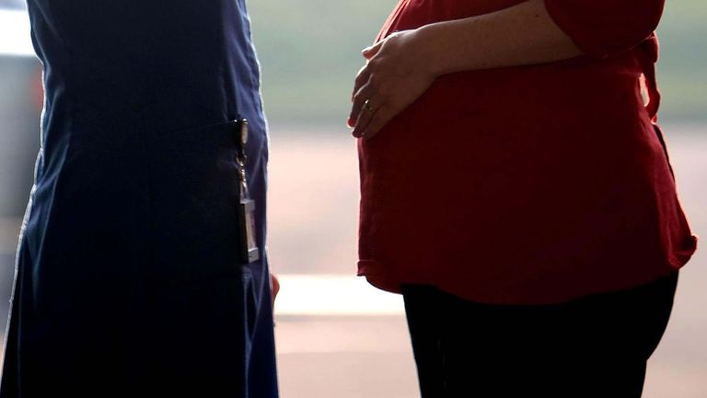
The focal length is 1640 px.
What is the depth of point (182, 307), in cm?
187.5
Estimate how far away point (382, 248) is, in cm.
205.4
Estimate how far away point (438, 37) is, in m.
2.015
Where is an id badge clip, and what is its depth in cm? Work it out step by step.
Position in the image: (244, 200)
Edges: (240, 119), (248, 263)
Size in the image = sqrt((248 - 240)^2 + (263 - 119)^2) = 144 px
Physical size ≈ 16.5 cm
Distance from the camera = focal length * physical size / size in the image = 1640 * 16.5 / 144 = 187.9 cm
